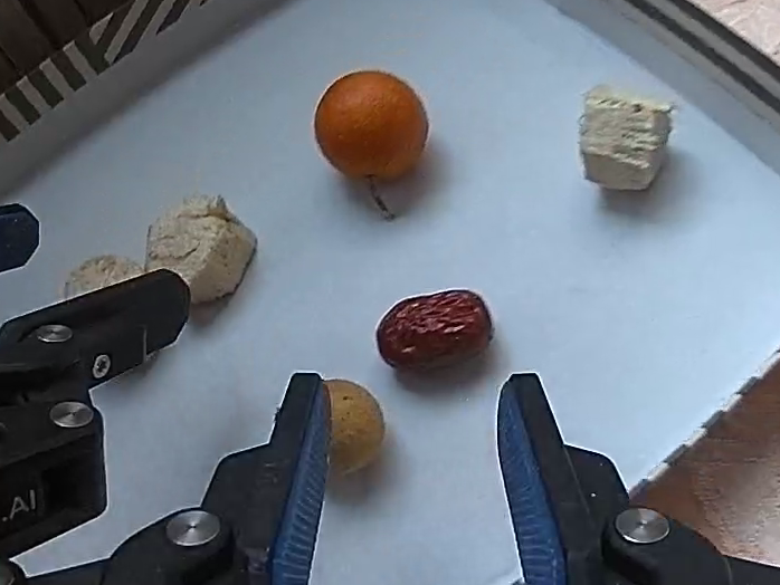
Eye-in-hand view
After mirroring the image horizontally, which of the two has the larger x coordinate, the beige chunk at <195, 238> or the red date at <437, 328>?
the beige chunk
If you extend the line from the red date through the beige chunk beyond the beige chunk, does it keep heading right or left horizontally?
left
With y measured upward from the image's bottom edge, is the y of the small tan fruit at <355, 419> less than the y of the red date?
yes
